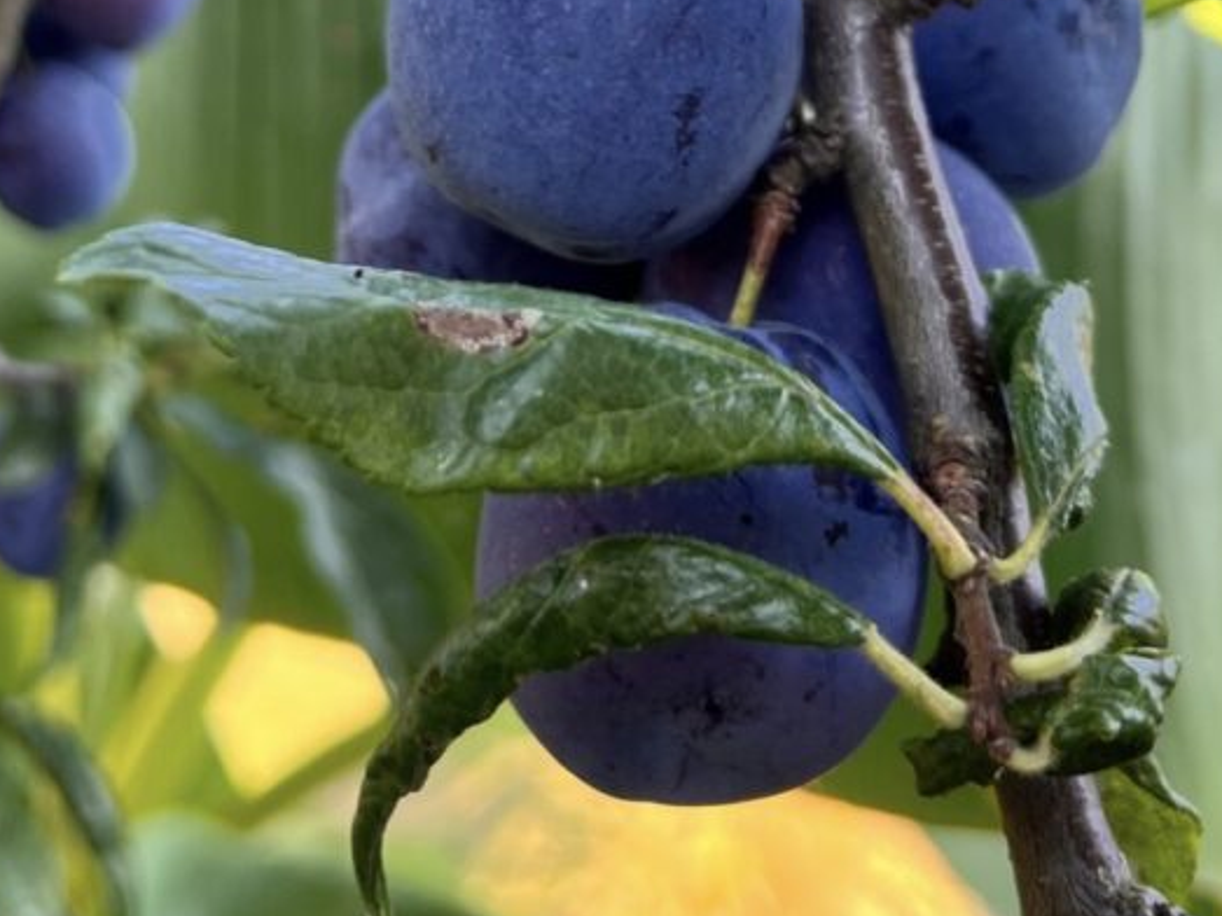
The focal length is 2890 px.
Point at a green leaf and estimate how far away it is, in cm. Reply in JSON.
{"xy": [473, 370], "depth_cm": 19.2}
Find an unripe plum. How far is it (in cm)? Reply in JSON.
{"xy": [725, 683], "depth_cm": 21.8}
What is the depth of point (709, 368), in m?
0.193
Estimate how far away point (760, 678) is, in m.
0.218
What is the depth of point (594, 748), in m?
0.222
